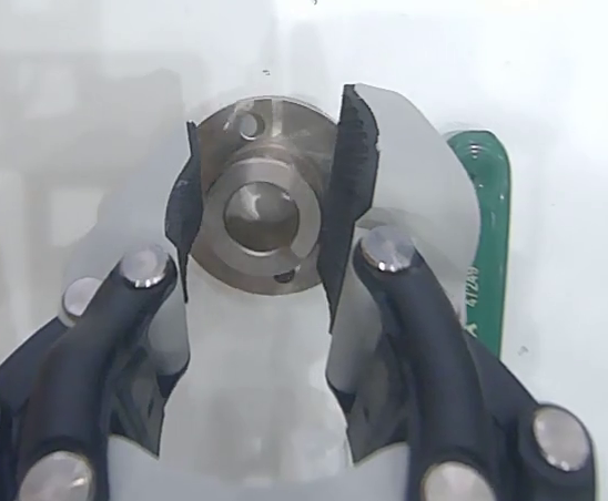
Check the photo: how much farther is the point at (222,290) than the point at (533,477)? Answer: about 3.7 inches
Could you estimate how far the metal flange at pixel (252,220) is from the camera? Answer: about 5.2 inches
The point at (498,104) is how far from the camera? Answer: about 5.6 inches
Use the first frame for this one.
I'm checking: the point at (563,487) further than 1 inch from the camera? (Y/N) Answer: Y
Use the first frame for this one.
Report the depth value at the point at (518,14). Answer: about 5.2 inches
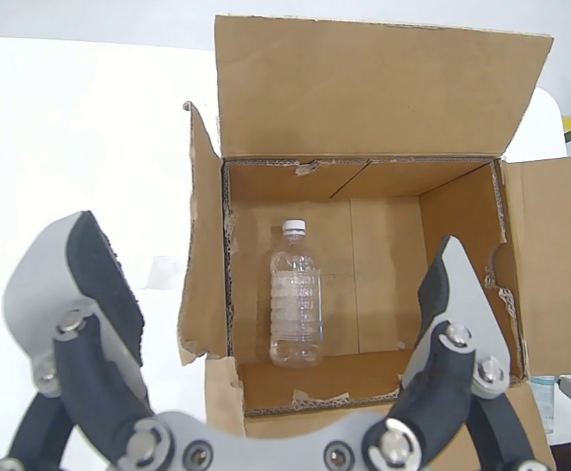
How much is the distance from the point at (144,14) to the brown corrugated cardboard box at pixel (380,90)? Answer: about 47.0 inches
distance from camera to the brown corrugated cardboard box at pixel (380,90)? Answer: about 11.5 inches
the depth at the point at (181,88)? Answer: about 18.9 inches
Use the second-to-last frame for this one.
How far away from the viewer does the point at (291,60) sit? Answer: about 5.5 inches
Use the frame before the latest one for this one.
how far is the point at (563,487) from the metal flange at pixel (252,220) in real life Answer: about 3.2 inches
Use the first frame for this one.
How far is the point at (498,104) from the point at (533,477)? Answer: about 3.9 inches
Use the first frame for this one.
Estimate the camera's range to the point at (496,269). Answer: about 5.8 inches
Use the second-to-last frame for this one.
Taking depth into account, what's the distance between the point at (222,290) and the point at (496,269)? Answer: about 3.1 inches
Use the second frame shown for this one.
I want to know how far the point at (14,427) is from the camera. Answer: about 15.4 inches
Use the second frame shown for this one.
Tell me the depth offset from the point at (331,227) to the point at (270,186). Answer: about -3.4 inches
